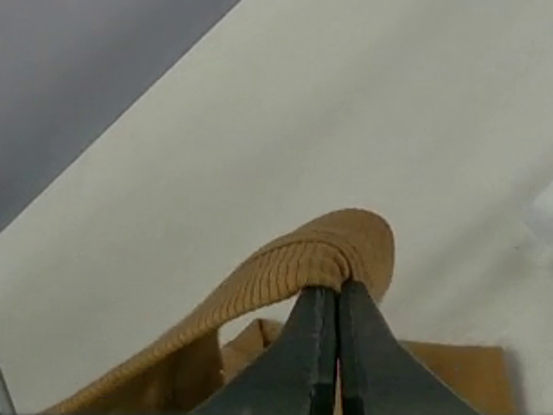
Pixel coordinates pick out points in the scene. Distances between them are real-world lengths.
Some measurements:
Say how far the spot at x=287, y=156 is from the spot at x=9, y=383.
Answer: 25.7cm.
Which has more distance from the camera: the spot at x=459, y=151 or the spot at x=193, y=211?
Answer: The spot at x=193, y=211.
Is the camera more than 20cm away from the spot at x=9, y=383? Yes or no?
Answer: Yes.
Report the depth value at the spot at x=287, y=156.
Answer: 45.8cm.
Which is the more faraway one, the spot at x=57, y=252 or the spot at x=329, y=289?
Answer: The spot at x=57, y=252.
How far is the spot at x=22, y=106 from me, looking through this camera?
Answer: 56.1cm.
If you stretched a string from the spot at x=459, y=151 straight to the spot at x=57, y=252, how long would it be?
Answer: 30.4cm.
